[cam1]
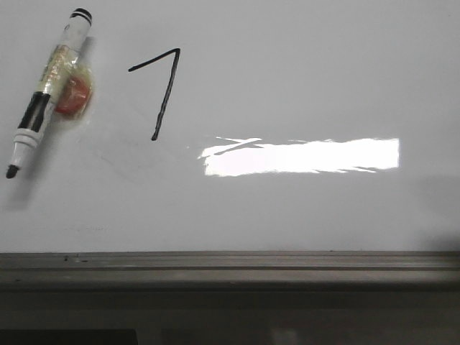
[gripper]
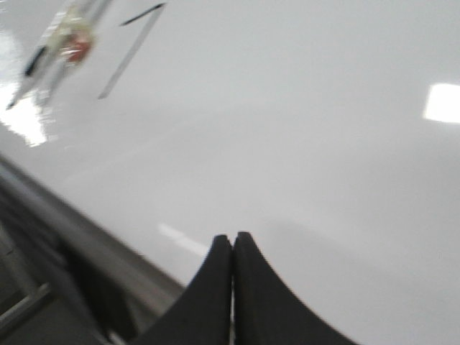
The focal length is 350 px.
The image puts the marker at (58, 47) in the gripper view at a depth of 302 mm.
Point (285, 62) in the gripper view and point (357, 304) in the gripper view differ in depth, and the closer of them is point (357, 304) in the gripper view.
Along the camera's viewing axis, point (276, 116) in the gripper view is 201 mm out.
